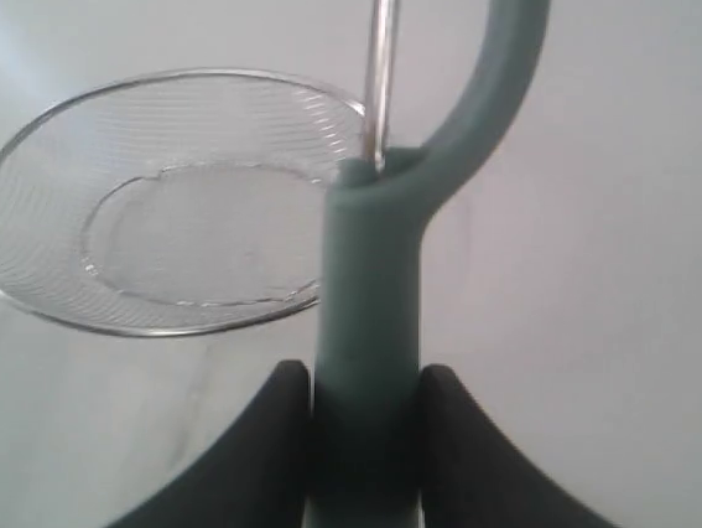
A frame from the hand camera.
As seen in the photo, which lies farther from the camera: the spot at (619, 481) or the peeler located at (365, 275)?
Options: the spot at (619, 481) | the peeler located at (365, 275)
the spot at (619, 481)
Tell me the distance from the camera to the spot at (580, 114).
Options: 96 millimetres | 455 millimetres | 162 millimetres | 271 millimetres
455 millimetres
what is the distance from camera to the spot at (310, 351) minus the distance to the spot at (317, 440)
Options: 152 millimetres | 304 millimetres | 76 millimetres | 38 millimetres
304 millimetres
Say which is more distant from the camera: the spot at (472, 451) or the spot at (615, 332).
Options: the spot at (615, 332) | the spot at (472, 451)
the spot at (615, 332)
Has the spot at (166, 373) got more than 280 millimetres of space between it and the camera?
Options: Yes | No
Yes
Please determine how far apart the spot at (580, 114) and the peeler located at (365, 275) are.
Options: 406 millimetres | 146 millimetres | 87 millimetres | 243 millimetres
406 millimetres
